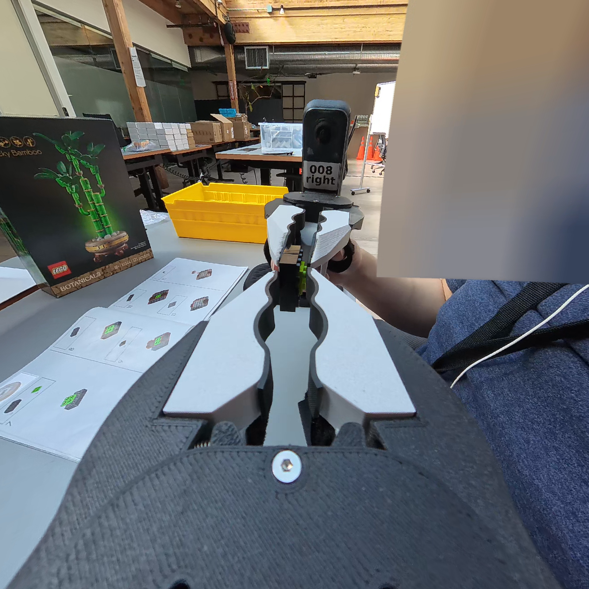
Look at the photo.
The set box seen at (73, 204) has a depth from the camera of 40.9 cm.
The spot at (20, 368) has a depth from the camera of 31.1 cm.
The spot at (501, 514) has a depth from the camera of 4.7 cm.
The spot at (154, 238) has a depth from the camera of 66.4 cm.
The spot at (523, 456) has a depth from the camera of 15.2 cm.
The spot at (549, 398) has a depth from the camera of 15.4 cm.
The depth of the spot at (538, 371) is 16.5 cm.
